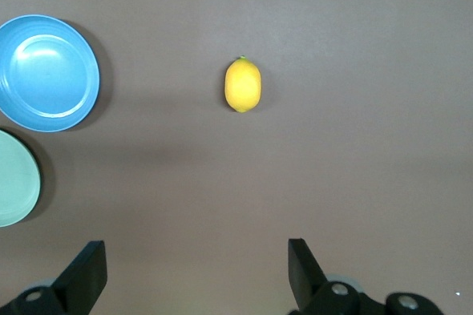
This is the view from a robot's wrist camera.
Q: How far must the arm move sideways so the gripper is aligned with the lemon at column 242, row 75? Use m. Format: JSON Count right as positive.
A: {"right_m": 0.052}
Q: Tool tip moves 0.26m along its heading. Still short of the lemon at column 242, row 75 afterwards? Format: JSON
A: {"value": true}
